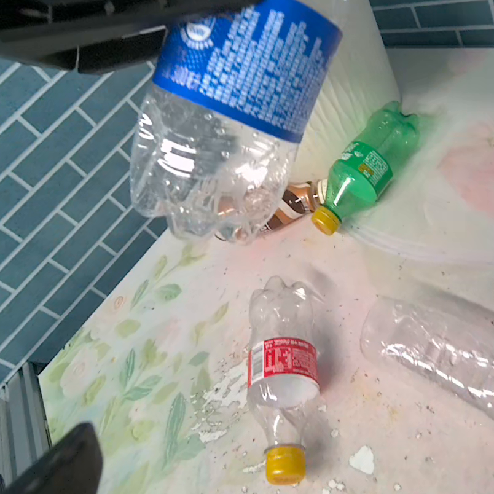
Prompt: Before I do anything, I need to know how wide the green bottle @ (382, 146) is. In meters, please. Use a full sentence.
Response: From the image, the width of the green bottle @ (382, 146) is estimated at 0.058 meters.

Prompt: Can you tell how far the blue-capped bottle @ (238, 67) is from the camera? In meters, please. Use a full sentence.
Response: The distance between the lens and the blue-capped bottle @ (238, 67) is 0.137 meters.

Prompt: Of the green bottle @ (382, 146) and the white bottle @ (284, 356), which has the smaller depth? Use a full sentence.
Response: Measured from the camera, the closer of the green bottle @ (382, 146) and the white bottle @ (284, 356) is the white bottle.

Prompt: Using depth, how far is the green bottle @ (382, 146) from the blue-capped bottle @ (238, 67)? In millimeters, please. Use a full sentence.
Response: The real-world distance between the green bottle @ (382, 146) and the blue-capped bottle @ (238, 67) is approximately 339 millimeters.

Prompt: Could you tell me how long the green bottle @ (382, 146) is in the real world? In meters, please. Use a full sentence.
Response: From one end to the other, the green bottle @ (382, 146) is roughly 0.158 meters.

